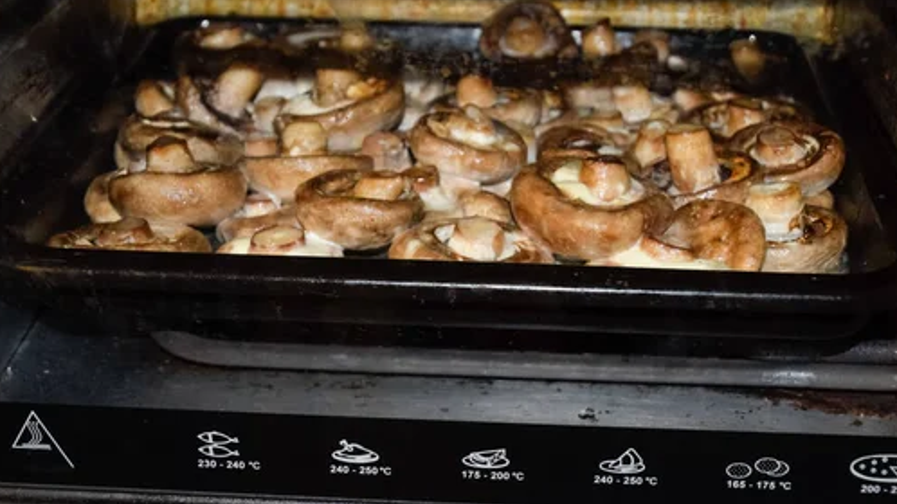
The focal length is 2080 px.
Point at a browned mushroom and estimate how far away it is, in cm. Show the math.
Pixel: (701, 240)
Edge pixels: (595, 263), (762, 231)
Size in the image = sqrt((762 - 595)**2 + (263 - 231)**2) = 170 px
Actual size ~ 5.7 cm
Depth = focal length * actual size / size in the image = 2080 * 5.7 / 170 = 69.7 cm
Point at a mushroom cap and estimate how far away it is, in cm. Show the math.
Pixel: (132, 236)
Edge pixels: (49, 238), (208, 242)
Size in the image = sqrt((208 - 49)**2 + (242 - 238)**2) = 159 px
Actual size ~ 5.5 cm
Depth = focal length * actual size / size in the image = 2080 * 5.5 / 159 = 71.9 cm
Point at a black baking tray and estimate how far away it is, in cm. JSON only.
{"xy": [462, 288], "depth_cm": 64.8}
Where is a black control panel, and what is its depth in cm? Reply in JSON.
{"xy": [456, 459], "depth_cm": 65.8}
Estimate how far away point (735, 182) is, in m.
0.730
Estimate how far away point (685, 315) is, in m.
0.662
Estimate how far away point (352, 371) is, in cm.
70.7
